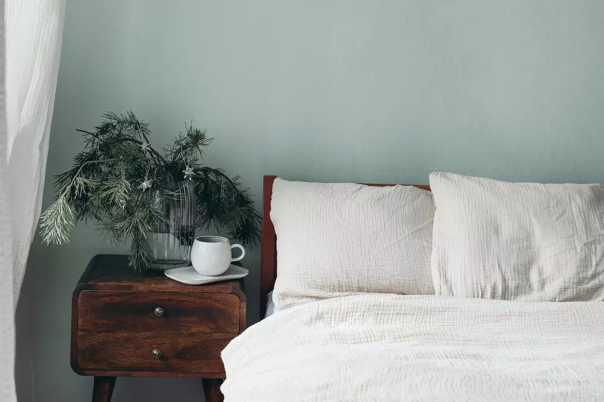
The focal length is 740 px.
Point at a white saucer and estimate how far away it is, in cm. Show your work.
Location: (203, 279)
Edges: (165, 275), (248, 272)
Size in pixels = √((248 - 165)² + (275 - 272)²) = 83 px
True size ≈ 21.8 cm
Depth = focal length × true size / size in pixels = 740 × 21.8 / 83 = 194.4 cm
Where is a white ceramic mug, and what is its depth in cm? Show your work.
Location: (213, 255)
Edges: (191, 258), (244, 250)
Size in pixels = √((244 - 191)² + (258 - 250)²) = 54 px
True size ≈ 14.1 cm
Depth = focal length × true size / size in pixels = 740 × 14.1 / 54 = 193.2 cm
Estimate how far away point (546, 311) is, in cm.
169.6
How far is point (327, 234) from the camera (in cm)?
190.1
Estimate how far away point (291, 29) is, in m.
2.141
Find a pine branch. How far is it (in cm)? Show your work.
Location: (138, 203)
Edges: (55, 182), (250, 198)
Size in pixels = √((250 - 55)² + (198 - 182)²) = 196 px
True size ≈ 52.1 cm
Depth = focal length × true size / size in pixels = 740 × 52.1 / 196 = 196.7 cm
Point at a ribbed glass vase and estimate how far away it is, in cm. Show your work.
Location: (174, 228)
Edges: (165, 269), (183, 180)
Size in pixels = √((183 - 165)² + (269 - 180)²) = 91 px
True size ≈ 24.4 cm
Depth = focal length × true size / size in pixels = 740 × 24.4 / 91 = 198.4 cm
